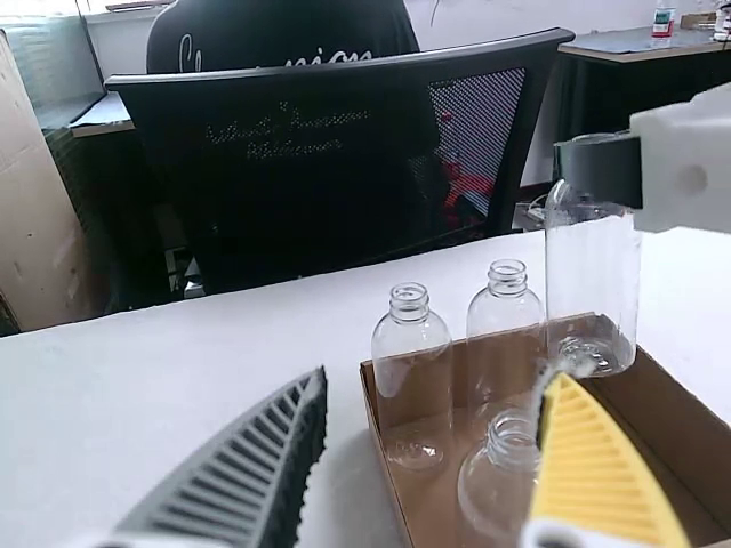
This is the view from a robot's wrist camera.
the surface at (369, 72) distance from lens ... 602 millimeters
